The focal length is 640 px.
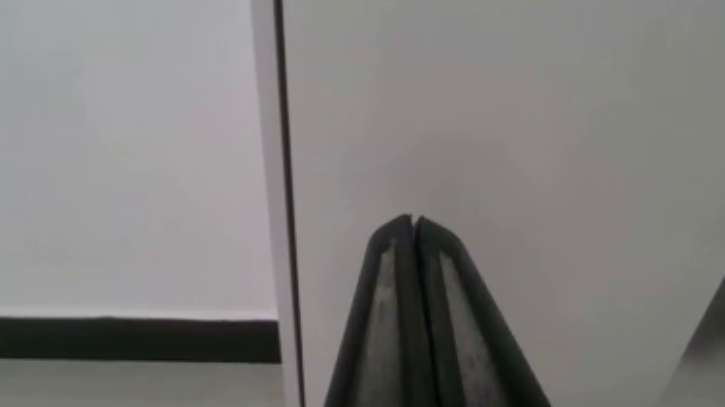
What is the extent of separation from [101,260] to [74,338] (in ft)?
0.44

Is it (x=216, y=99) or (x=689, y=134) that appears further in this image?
(x=216, y=99)

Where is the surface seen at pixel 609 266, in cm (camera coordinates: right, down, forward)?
(14.5, 3.7, 37.3)

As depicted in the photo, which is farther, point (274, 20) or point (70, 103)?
point (70, 103)

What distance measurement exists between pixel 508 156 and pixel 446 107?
44 millimetres

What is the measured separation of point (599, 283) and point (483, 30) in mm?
180

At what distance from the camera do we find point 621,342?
414mm

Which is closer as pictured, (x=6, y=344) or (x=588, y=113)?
(x=588, y=113)

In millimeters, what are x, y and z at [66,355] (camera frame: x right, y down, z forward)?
(-388, 200, 822)

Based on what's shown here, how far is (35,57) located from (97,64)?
0.06m

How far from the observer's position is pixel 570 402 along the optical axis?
0.45m

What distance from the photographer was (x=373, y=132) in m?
0.31

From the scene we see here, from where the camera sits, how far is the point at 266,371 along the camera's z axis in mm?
825

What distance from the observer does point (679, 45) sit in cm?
29.5

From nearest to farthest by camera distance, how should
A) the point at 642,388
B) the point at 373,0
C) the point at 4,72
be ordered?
the point at 373,0 < the point at 642,388 < the point at 4,72

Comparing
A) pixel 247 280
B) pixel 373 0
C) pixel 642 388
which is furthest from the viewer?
pixel 247 280

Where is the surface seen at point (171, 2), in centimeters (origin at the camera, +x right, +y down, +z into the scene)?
(-16.7, -17.4, 57.8)

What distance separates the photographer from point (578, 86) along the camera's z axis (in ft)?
1.00

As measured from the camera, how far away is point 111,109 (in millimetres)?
638

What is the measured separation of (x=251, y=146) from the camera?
0.66 metres

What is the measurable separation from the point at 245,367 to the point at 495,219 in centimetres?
57.2

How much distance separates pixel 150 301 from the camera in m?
0.78

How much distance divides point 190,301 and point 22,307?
21.3 centimetres
